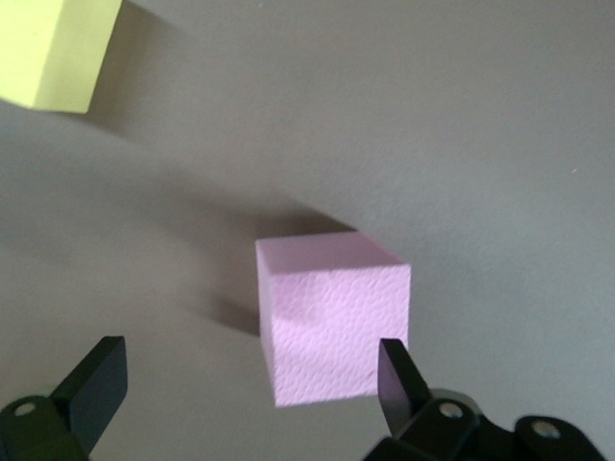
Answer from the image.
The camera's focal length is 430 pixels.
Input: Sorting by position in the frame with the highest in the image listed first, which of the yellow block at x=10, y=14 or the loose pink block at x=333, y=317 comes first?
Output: the yellow block
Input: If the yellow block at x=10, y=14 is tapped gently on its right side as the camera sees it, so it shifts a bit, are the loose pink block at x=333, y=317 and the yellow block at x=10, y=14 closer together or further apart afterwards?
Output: further apart
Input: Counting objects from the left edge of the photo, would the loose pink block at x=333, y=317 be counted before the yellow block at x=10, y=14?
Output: no
